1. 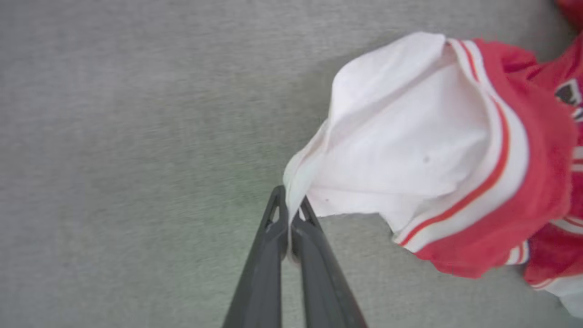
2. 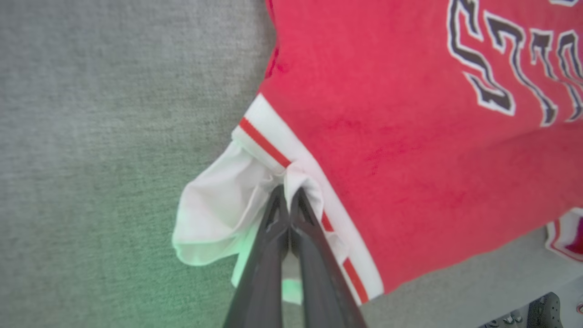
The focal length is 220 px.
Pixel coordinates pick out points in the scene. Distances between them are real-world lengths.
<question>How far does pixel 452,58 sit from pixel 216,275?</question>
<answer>around 16.7 cm</answer>
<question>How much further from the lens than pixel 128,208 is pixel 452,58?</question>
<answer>around 2.8 cm</answer>
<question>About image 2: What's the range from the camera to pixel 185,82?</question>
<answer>around 9.1 cm</answer>
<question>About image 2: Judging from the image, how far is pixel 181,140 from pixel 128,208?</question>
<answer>around 3.6 cm</answer>
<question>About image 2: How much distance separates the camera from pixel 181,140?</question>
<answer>around 9.3 cm</answer>
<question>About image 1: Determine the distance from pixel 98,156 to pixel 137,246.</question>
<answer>around 5.9 cm</answer>
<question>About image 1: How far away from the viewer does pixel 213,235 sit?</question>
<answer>around 13.8 cm</answer>
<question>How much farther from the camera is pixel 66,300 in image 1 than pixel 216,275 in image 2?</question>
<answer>3.0 cm</answer>
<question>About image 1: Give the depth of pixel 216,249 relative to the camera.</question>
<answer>around 13.9 cm</answer>
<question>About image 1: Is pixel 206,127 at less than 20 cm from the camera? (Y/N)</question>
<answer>Y</answer>
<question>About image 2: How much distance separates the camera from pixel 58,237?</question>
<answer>around 8.6 cm</answer>
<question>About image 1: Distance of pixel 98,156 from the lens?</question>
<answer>around 12.9 cm</answer>
